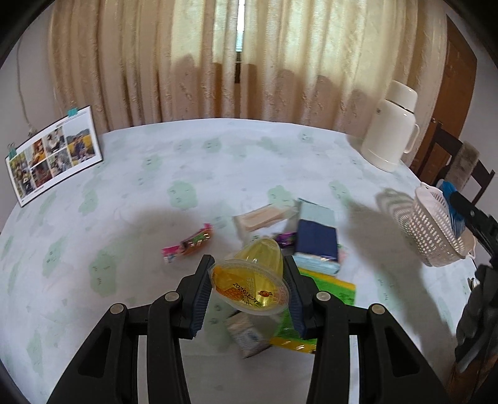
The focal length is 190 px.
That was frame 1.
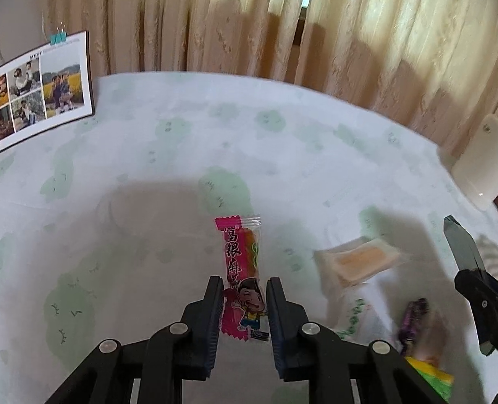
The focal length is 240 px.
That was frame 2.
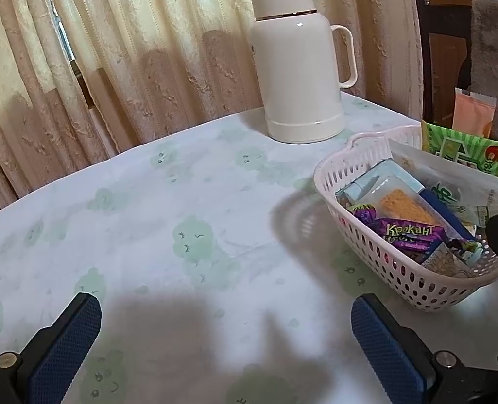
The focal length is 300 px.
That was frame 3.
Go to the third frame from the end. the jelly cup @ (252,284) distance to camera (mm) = 93
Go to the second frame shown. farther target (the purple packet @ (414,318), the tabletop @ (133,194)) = tabletop
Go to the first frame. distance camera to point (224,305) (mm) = 177
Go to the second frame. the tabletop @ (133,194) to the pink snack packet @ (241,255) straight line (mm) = 129
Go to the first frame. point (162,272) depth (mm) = 195
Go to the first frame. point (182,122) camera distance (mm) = 413
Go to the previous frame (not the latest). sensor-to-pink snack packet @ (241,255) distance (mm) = 121
